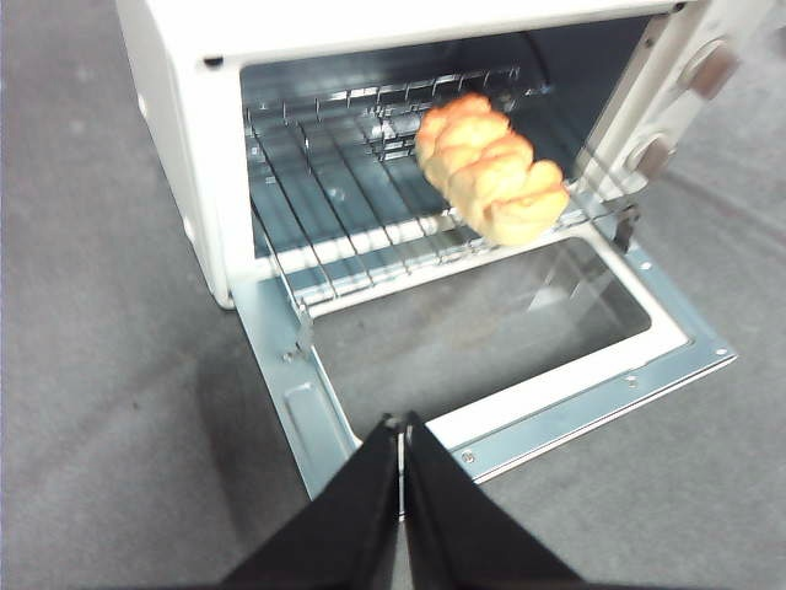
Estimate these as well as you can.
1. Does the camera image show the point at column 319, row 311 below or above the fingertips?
Above
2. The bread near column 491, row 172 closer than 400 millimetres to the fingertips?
Yep
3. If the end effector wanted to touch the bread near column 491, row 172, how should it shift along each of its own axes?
52 millimetres to the right, then 23 millimetres up, then 230 millimetres forward
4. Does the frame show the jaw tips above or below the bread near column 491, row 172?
Below
